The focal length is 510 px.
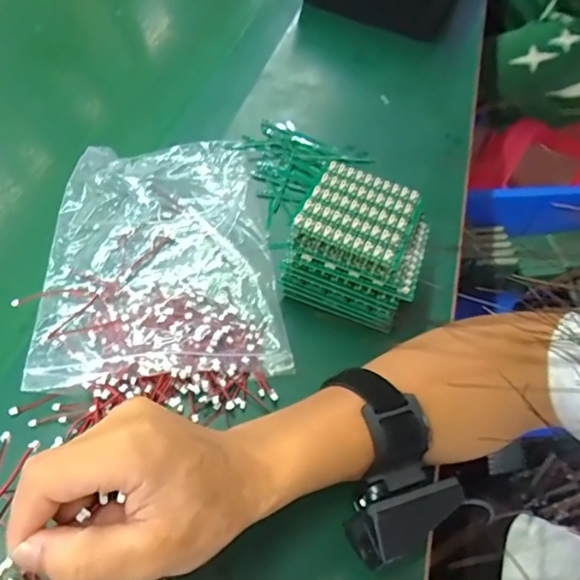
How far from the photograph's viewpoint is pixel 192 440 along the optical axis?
0.230 metres

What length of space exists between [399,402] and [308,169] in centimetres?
27.9

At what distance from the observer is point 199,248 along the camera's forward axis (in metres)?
0.421

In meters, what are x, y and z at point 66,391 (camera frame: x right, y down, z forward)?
(-0.143, 0.065, 0.328)

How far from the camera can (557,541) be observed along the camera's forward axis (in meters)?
0.468

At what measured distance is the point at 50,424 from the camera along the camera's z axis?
0.325 m

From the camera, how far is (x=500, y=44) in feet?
3.675

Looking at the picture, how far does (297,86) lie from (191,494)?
1.663 ft

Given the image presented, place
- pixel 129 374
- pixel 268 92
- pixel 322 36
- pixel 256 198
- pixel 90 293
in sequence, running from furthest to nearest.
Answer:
pixel 322 36
pixel 268 92
pixel 256 198
pixel 90 293
pixel 129 374

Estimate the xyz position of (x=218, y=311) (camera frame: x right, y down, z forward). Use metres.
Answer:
(-0.054, 0.016, 0.388)

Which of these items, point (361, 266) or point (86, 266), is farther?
point (86, 266)

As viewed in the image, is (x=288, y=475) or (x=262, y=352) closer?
(x=288, y=475)

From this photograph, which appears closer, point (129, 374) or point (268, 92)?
point (129, 374)

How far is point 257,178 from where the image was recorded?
0.481 meters

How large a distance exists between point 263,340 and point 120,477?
18.4cm

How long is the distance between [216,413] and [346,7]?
74.6cm

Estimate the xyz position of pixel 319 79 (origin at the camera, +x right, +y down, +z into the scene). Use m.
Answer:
(0.035, -0.246, 0.601)

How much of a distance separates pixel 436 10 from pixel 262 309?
1.801 ft

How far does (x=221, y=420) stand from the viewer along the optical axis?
343 mm

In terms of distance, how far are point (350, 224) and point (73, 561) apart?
0.260 metres

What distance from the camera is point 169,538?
21.4 cm

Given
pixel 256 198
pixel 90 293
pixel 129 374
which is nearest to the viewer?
pixel 129 374

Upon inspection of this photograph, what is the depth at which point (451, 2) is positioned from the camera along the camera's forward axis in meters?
0.679
